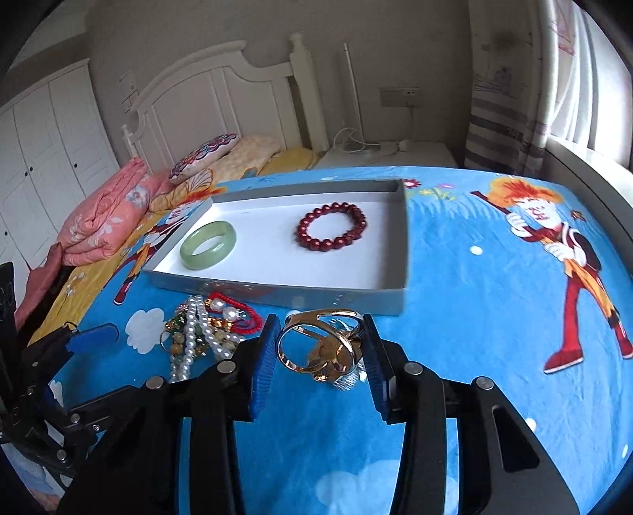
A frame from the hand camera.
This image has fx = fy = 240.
Query: Which is nearest the camera out of the surface at 299,79 and the surface at 487,188?
Result: The surface at 487,188 is closer.
Query: Which is nearest the camera out of the surface at 172,107 and the surface at 505,363?
Result: The surface at 505,363 is closer.
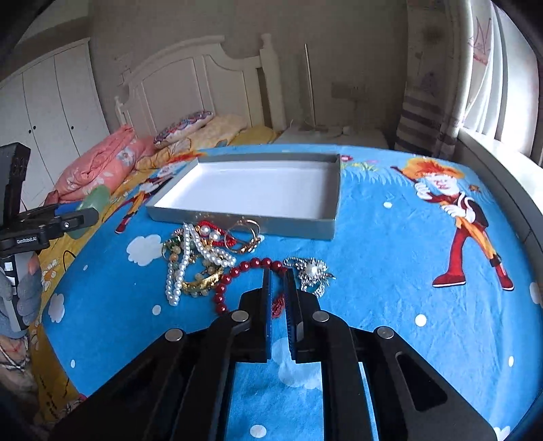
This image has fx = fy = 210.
Query: Which is nearest the camera out of the surface at 364,237 and the surface at 355,326?
Result: The surface at 355,326 is closer.
Query: Which is nearest the camera out of the surface at 317,372 and the surface at 449,218?
Result: The surface at 317,372 is closer.
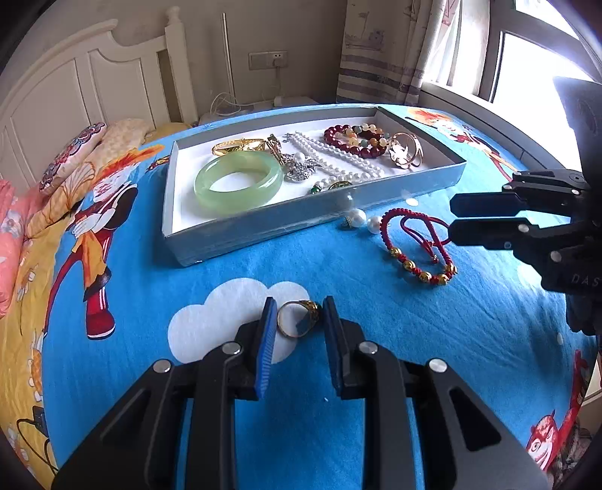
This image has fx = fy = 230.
Query: Which is nearest the camera out of the surface at 186,281 and the surface at 361,97?
Result: The surface at 186,281 is closer.
Query: Which is nearest the camera out of the surface at 116,172 and the surface at 261,280?
Result: The surface at 261,280 is closer.
